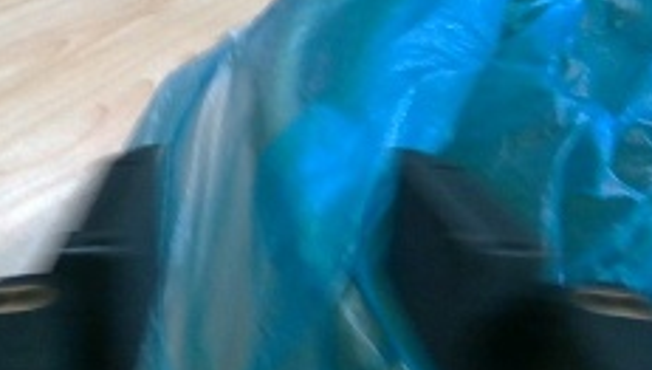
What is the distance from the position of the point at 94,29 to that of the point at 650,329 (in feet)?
1.375

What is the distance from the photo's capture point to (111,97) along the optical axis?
1.254 feet

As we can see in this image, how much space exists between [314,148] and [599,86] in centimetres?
8.2

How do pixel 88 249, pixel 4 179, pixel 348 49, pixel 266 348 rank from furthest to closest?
pixel 4 179 > pixel 348 49 > pixel 266 348 > pixel 88 249

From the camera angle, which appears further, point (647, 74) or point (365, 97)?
point (647, 74)

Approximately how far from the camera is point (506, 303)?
0.252 ft

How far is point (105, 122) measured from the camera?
1.203ft

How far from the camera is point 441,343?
8.3 centimetres

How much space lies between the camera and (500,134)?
0.137 m

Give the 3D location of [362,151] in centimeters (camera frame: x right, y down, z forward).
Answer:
(0.5, -0.5, 10.0)

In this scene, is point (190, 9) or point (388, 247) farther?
point (190, 9)

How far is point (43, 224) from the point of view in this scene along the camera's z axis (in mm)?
306

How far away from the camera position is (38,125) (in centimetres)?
34.5

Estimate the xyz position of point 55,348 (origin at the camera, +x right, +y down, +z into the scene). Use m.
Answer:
(-0.028, 0.017, 0.059)

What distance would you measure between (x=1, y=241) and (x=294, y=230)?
0.834 ft

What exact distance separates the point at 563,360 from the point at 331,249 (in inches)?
1.33

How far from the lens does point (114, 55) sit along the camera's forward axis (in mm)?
409

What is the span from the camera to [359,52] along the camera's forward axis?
4.56 inches

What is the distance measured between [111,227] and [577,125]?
3.87 inches

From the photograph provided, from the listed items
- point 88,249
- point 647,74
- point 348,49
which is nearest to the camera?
point 88,249

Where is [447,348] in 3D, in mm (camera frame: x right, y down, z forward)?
(15, 21, 82)

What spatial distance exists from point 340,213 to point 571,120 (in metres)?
0.064

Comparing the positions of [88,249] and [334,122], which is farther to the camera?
[334,122]
